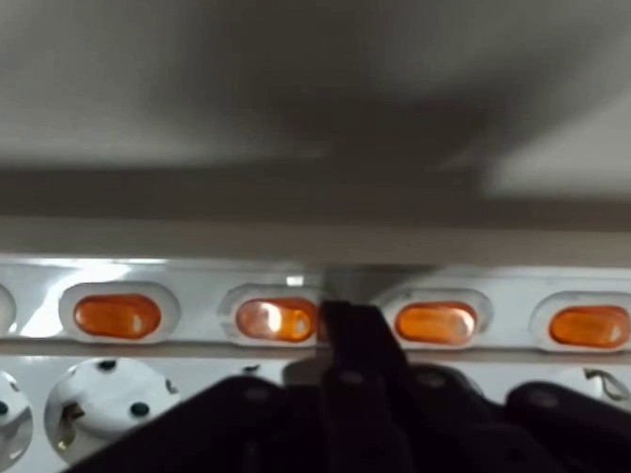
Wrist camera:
the surface at (73, 66) depth (from camera) ... 18.2 cm
viewer distance to the surface at (23, 163) ... 18.9 cm
Euclidean the surface at (119, 95)–the surface at (372, 371) ... 10.6 cm
the surface at (372, 371) or the surface at (110, 402) in front ... the surface at (372, 371)
depth at the surface at (119, 95) ... 18.7 cm
